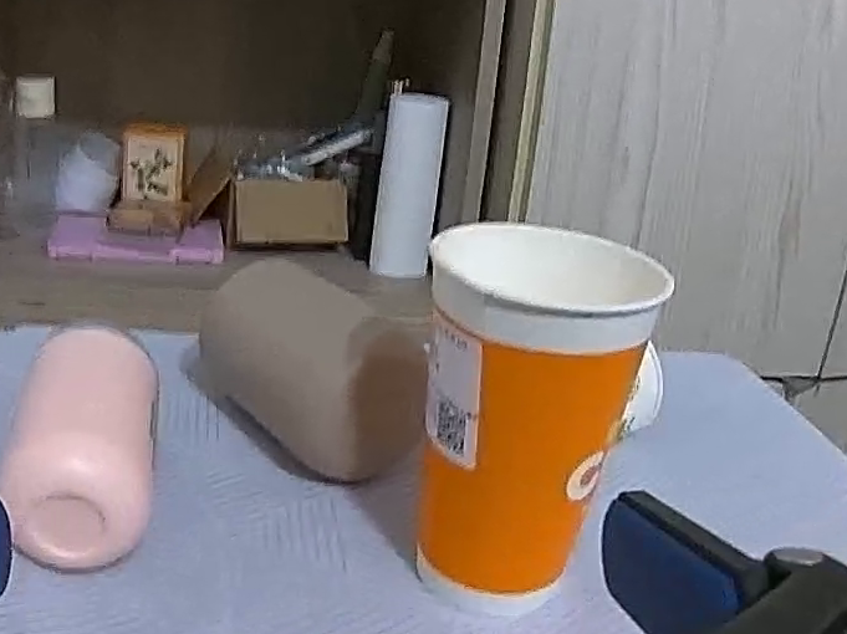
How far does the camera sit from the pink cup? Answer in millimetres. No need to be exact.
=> 319 mm
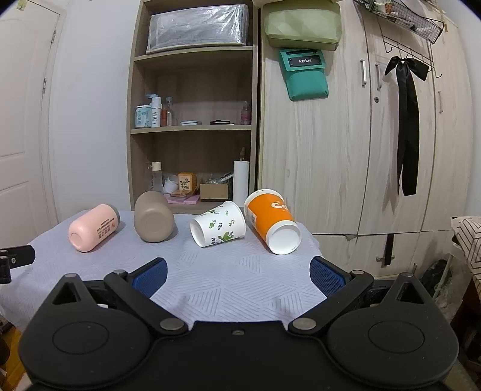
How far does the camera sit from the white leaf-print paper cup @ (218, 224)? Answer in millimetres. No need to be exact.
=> 366 mm
